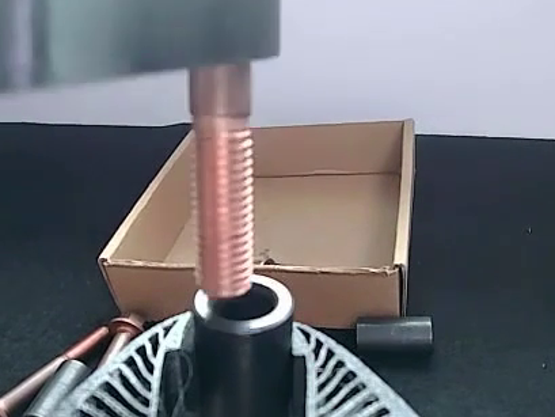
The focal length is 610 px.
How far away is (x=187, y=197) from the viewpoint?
16.43 inches

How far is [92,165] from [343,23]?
22.9 centimetres

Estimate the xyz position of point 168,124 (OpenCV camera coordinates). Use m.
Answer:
(-0.097, -0.075, 0.552)

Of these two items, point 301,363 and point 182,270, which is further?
point 182,270

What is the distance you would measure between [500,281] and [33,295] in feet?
0.87

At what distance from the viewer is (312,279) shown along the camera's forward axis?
0.29 m

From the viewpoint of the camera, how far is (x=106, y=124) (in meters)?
0.57

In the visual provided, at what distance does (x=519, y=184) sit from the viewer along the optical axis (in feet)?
1.28

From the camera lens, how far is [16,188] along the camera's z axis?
1.614 feet

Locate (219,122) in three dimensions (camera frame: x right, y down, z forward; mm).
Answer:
(-9, -13, 95)

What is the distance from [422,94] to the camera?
460 millimetres

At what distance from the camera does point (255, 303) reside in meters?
0.12

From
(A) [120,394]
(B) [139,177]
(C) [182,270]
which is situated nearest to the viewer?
(A) [120,394]

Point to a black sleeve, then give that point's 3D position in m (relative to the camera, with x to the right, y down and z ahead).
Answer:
(242, 381), at (-0.007, 0.033, 0.117)

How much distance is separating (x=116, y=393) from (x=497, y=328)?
0.23 metres

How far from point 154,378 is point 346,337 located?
7.78 inches

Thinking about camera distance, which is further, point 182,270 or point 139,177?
point 139,177

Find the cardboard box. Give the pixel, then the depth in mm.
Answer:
[335,296], 291 mm

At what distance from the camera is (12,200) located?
0.47 metres
